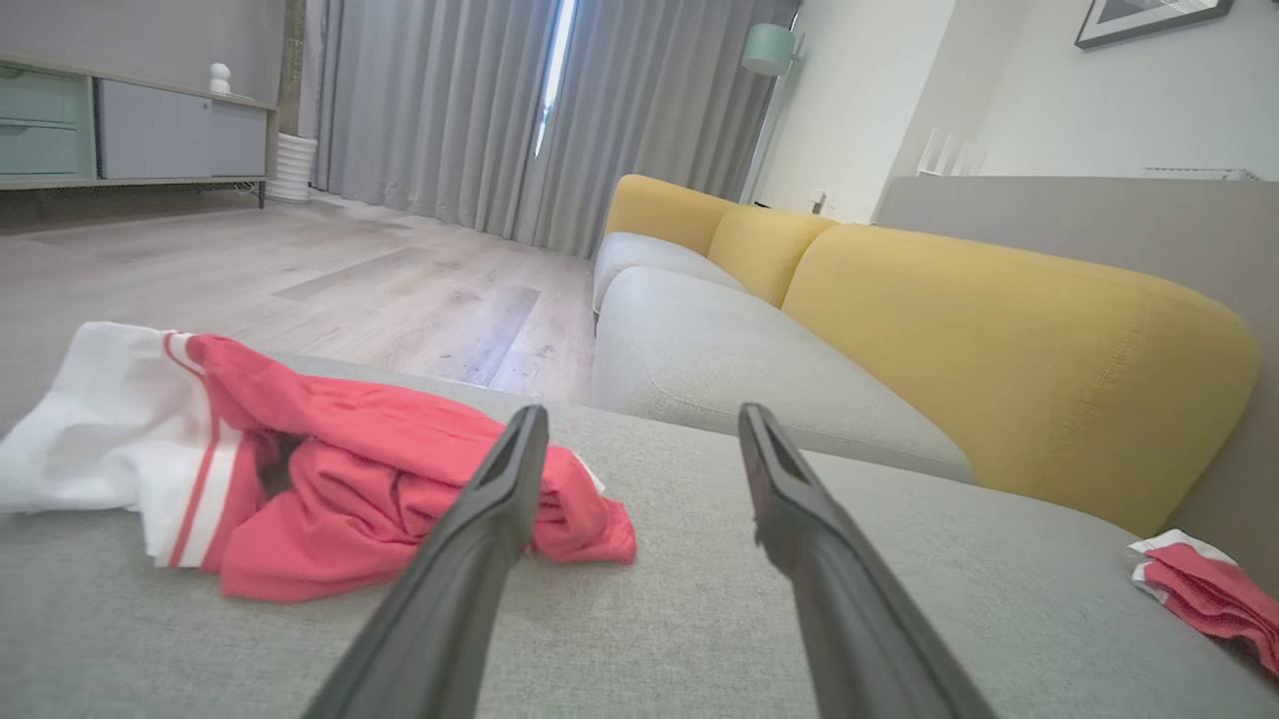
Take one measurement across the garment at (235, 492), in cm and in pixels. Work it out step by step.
Actual size ≈ 9.4 cm
Edges: (214, 571), (272, 360)
Apparent size = √((272 - 214)² + (571 - 360)²) = 219 px
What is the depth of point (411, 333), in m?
1.46
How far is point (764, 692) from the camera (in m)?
0.22
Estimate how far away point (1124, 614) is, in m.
0.35
